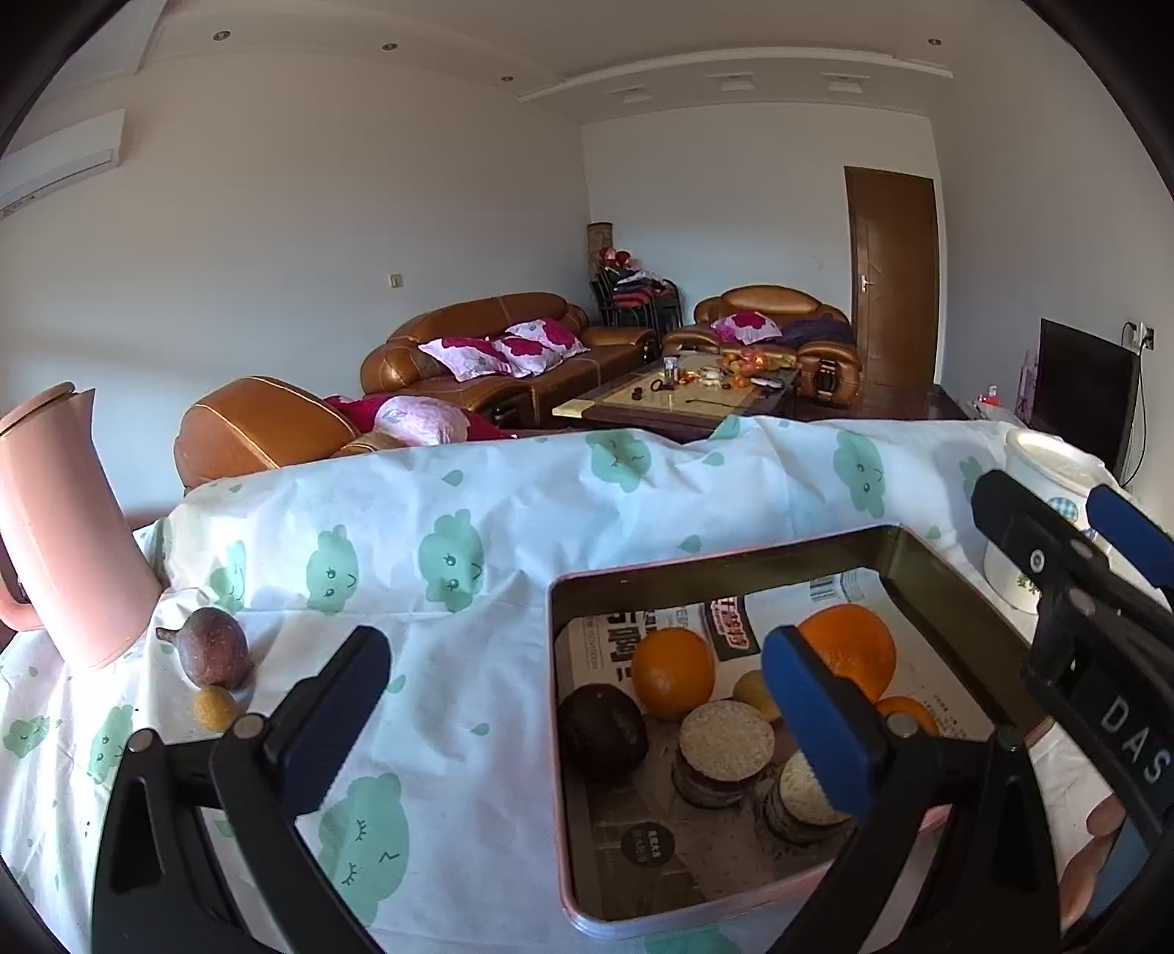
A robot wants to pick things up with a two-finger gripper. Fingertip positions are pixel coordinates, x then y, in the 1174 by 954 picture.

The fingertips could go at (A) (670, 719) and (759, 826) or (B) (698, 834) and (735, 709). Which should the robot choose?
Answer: B

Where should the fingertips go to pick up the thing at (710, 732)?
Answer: [[628, 774], [793, 739]]

